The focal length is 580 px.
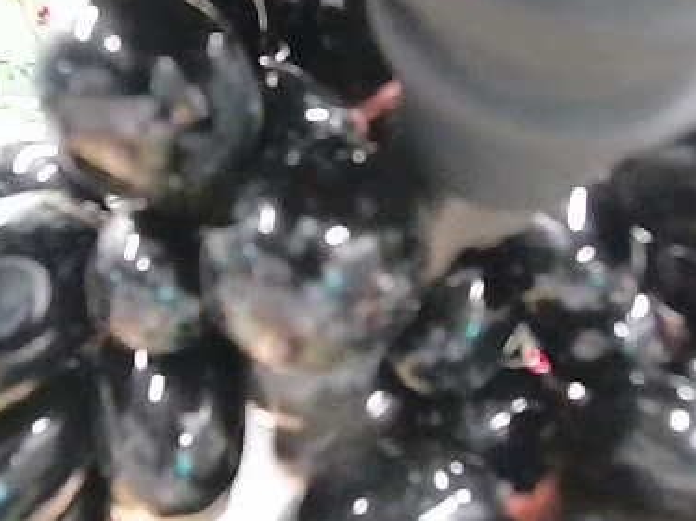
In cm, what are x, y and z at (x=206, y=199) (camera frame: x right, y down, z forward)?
(-1.6, -0.7, 6.2)

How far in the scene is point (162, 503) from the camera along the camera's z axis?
66 mm

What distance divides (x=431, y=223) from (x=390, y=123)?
0.012m

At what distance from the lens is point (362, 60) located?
0.084m

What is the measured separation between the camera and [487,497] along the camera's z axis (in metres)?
0.074

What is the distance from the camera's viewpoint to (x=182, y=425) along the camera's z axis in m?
0.065

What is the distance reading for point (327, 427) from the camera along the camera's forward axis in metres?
0.073

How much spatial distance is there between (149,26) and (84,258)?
29 mm

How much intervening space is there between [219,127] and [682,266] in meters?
0.054

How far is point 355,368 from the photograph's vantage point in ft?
0.221

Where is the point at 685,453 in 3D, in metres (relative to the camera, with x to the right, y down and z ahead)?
(0.035, 0.020, 0.067)

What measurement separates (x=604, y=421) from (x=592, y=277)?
0.016 metres

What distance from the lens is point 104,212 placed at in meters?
0.072

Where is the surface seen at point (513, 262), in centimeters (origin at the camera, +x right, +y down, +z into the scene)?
(2.0, 0.0, 7.5)

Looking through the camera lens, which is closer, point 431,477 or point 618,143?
point 618,143

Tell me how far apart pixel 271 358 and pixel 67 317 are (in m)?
0.026

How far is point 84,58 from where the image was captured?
0.056m

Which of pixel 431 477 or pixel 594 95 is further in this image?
pixel 431 477

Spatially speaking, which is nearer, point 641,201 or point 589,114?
point 589,114

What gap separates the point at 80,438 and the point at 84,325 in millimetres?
14

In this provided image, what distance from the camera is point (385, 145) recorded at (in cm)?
6.2
